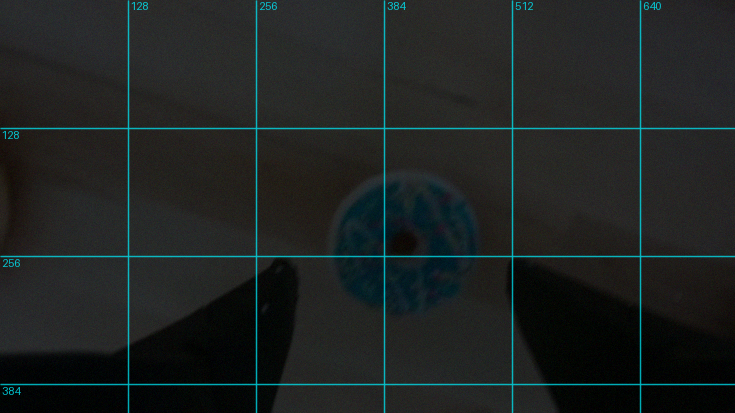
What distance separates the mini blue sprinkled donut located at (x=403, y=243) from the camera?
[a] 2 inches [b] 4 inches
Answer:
b
